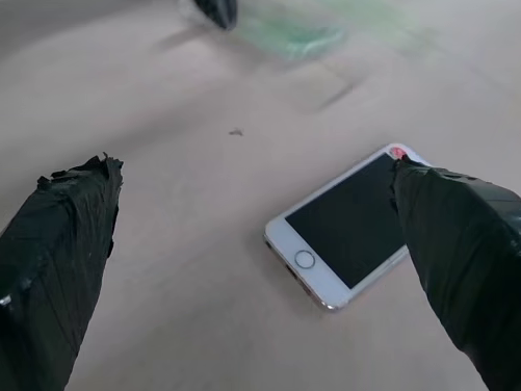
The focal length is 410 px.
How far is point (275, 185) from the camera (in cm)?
23.7
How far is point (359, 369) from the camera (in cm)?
17.0
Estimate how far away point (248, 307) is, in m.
0.19
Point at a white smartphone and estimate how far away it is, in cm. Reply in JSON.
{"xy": [338, 239], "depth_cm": 20.9}
